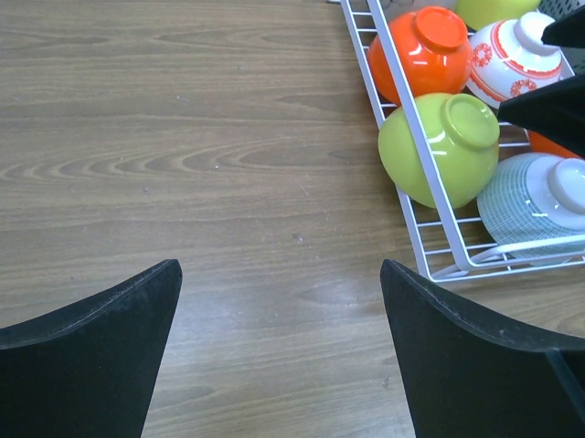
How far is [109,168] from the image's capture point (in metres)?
0.344

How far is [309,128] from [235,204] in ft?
0.406

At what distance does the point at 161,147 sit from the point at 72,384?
1.036 feet

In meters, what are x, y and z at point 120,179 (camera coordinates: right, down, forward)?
(-0.168, -0.042, 0.341)

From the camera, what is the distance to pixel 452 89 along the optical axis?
358 mm

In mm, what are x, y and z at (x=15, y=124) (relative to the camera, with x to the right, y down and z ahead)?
(-272, -97, 345)

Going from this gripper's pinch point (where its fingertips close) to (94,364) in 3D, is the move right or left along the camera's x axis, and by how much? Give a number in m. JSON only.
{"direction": "left", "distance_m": 0.043}

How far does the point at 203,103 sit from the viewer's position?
1.271ft

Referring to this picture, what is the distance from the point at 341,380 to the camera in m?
0.307

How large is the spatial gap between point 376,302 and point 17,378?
30.5cm

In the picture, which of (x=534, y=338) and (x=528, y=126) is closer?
(x=534, y=338)

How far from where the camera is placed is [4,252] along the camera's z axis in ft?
0.991

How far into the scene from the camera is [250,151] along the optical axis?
14.75 inches

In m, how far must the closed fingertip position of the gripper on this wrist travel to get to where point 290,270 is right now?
0.188

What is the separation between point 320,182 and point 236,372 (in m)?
0.198

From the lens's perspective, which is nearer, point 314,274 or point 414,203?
point 314,274

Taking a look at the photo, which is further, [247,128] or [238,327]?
[247,128]

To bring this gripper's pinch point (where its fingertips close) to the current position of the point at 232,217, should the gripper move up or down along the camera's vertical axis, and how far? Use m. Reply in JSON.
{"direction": "up", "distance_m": 0.024}

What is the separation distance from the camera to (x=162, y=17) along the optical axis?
1.386ft

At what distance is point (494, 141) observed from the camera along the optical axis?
0.290 meters

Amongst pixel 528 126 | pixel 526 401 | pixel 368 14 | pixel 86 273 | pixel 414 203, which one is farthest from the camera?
pixel 368 14

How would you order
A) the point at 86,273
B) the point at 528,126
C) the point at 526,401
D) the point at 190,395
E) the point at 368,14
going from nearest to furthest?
the point at 526,401 → the point at 528,126 → the point at 190,395 → the point at 86,273 → the point at 368,14

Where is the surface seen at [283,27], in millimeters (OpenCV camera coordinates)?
(-14, -246, 447)

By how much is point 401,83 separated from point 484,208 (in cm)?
14.0

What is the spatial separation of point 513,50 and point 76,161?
0.448 meters

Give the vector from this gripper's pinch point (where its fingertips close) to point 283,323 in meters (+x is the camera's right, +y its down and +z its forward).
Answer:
(-0.003, 0.070, 0.168)

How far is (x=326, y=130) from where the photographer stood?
0.399 meters
